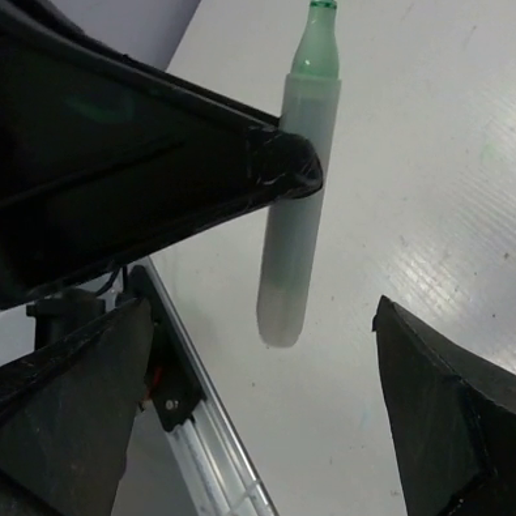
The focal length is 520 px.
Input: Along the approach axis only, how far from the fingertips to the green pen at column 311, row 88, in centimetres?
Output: 3.5 centimetres.
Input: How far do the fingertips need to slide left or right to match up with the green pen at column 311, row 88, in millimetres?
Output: Right by 13 millimetres.
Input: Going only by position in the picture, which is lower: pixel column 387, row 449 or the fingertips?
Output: Pixel column 387, row 449.
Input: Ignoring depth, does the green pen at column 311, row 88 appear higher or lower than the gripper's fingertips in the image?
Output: Higher.
